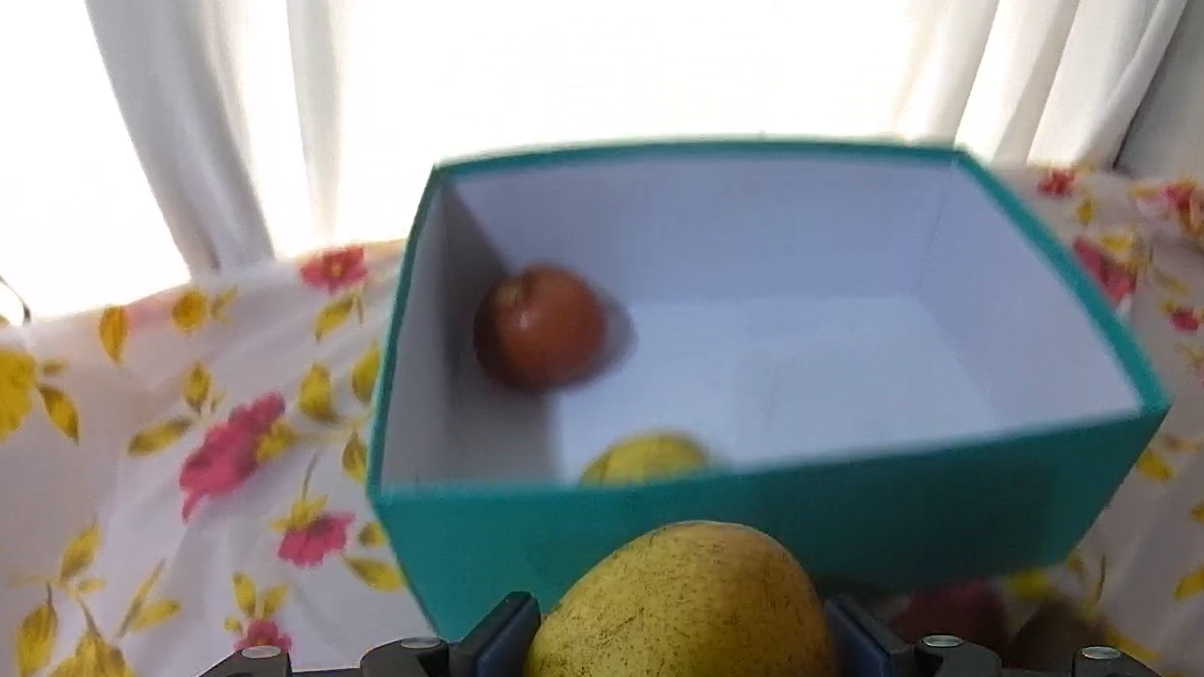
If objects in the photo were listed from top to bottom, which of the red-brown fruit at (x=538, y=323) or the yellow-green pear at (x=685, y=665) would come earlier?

the red-brown fruit

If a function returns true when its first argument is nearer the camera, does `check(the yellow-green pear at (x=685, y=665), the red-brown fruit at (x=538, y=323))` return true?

yes

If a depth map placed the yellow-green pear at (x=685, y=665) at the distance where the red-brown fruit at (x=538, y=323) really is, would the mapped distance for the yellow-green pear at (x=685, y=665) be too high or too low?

too high

